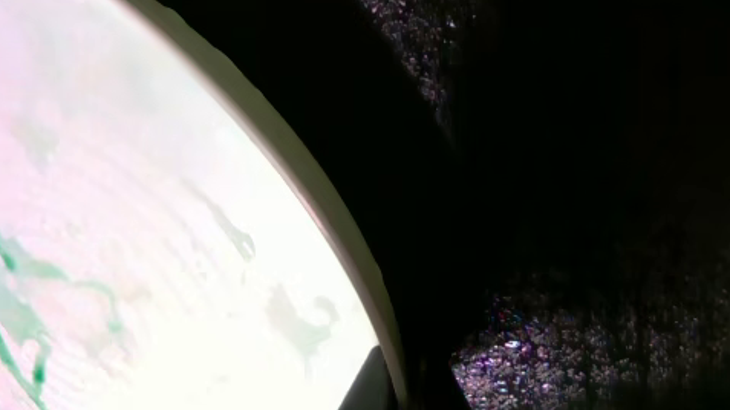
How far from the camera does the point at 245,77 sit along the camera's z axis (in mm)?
79

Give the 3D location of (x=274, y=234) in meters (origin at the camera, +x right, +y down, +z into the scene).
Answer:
(-0.016, 0.005, 0.089)

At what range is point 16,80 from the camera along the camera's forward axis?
9.7cm

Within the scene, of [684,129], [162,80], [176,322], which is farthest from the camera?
[176,322]

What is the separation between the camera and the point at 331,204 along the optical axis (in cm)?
8.2

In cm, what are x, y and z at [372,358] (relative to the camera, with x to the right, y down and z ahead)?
(0.1, 2.6, 8.5)

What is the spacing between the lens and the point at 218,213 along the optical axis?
0.092 metres

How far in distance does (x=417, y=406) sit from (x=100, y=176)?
7.4cm

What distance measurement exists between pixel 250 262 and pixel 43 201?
51mm

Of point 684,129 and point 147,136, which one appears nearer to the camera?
point 684,129

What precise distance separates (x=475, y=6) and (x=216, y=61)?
0.041 meters

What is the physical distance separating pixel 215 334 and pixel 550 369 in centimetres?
6.8

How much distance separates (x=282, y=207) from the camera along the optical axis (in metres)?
0.086

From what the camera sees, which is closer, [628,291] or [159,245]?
[628,291]

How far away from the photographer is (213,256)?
9.7cm

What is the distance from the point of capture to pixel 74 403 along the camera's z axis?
14.4cm

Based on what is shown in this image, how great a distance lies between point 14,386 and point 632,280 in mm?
169

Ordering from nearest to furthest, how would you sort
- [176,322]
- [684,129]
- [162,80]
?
[684,129], [162,80], [176,322]

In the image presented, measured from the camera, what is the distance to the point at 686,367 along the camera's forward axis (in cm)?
7.9

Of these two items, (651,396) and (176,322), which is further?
(176,322)

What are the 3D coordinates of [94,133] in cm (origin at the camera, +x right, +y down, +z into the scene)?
(-5.0, -1.3, 9.5)

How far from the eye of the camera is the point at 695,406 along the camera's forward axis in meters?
0.081

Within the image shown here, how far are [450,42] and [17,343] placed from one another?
142 millimetres
